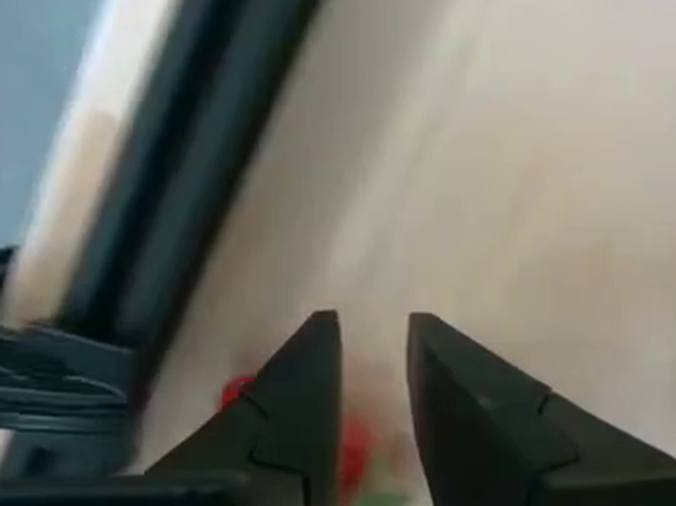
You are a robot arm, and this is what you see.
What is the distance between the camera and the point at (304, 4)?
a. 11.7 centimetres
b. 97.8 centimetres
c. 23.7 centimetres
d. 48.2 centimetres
a
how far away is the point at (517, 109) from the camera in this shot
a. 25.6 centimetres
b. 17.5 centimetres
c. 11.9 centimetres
c
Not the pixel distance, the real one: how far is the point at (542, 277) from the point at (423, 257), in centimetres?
2.3 centimetres
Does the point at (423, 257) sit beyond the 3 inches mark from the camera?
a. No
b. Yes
b
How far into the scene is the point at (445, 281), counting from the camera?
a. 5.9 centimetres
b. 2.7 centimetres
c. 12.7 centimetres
c
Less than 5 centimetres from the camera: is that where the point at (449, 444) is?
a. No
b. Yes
a
